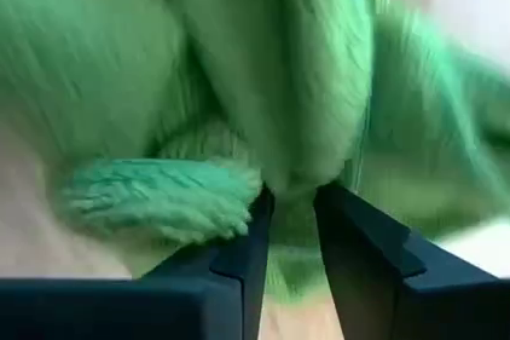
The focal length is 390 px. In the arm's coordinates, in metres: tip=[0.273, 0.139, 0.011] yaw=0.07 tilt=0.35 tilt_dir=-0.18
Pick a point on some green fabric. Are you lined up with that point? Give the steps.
Green fabric: at (279, 50)
Spot straight below the gripper: (303, 199)
Gap right in the picture ~ -0.006 m
Gap up in the picture ~ 0.041 m
Picture right, in the arm's axes = (cos(yaw), sin(yaw)) = (cos(0.07), sin(0.07)) = (0.998, 0.070)
Picture up, in the arm's axes = (-sin(yaw), cos(yaw)) = (-0.070, 0.998)
Move = gap right * picture right + gap up * picture up = -0.006 * (0.998, 0.070) + 0.041 * (-0.070, 0.998) = (-0.009, 0.040) m
New position = tip + move = (0.273, 0.139) + (-0.009, 0.040) = (0.264, 0.179) m
Distance to move = sqrt((-0.009)**2 + 0.040**2) = 0.041 m
Lined up (within 0.02 m)? 0.041 >= 0.02, so no
